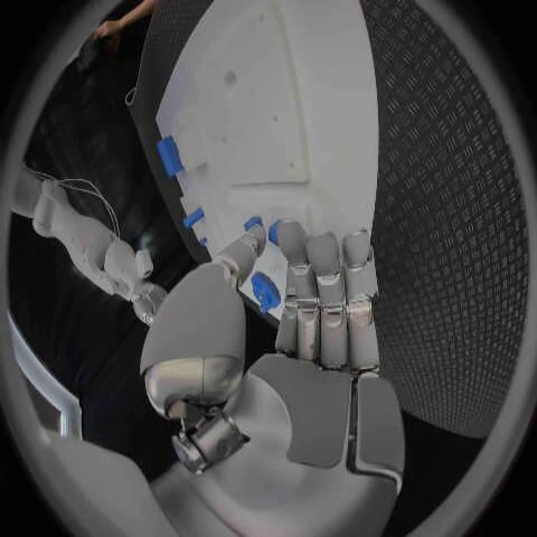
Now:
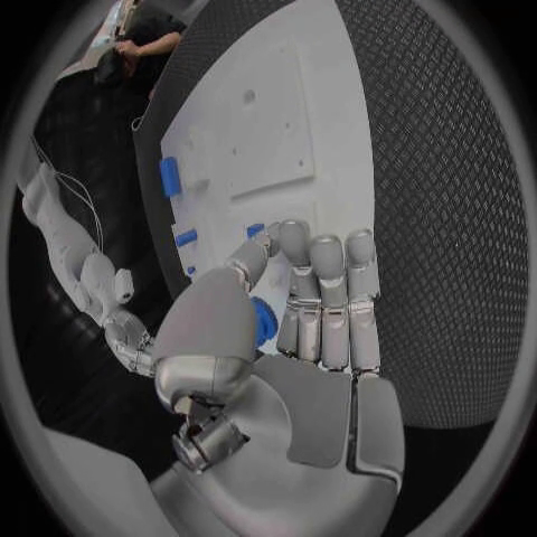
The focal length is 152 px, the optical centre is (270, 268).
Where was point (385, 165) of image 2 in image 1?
[393, 177]
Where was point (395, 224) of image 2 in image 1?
[395, 243]
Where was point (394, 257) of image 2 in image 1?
[389, 273]
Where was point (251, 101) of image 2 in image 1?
[232, 84]
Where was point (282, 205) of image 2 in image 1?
[277, 201]
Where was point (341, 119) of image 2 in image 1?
[342, 111]
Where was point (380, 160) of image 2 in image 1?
[388, 170]
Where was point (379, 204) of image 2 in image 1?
[380, 219]
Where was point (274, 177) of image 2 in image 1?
[266, 175]
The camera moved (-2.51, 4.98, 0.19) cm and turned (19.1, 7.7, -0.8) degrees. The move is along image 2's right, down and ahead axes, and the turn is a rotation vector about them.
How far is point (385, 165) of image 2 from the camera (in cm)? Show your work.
Same point in image 1: (393, 177)
Lens distortion: too large to triangulate
Depth by eye ≈ 9.2 cm
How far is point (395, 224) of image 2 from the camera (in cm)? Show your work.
Same point in image 1: (395, 243)
Lens distortion: too large to triangulate
Depth by eye ≈ 10.3 cm
